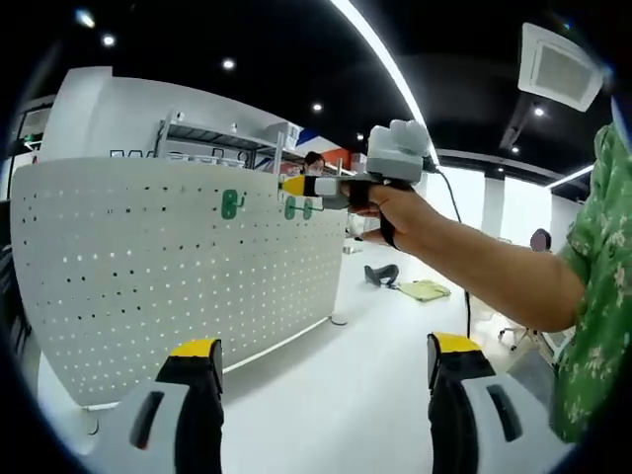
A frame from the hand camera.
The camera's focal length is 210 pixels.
Assess if the white table located at (x=346, y=404) is at a larger distance from the camera than the white pegboard mounting plate located at (x=148, y=267). Answer yes or no.
Yes
How far would I have to move to get from the white pegboard mounting plate located at (x=148, y=267) to the white table located at (x=346, y=404) in a straight line in centimeters?
37.8
How far back from the lens is the point at (x=345, y=126) in centimeters?
392.0
camera to the point at (x=315, y=317) distance pls
Give it in centimeters.
54.1
which is nearer, the point at (x=156, y=159) or the point at (x=296, y=323)
point at (x=156, y=159)
